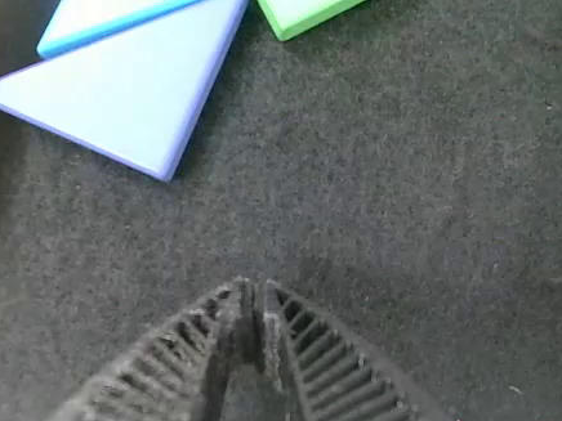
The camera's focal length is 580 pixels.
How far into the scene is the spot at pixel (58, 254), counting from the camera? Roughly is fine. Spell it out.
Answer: fourteen centimetres
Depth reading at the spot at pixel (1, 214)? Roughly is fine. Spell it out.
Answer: fourteen centimetres
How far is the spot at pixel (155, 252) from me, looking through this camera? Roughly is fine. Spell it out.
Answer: fourteen centimetres
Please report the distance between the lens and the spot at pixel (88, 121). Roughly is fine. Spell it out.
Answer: thirteen centimetres
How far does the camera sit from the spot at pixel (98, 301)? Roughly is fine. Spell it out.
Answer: fourteen centimetres
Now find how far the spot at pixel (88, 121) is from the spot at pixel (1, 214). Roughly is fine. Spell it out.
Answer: three centimetres
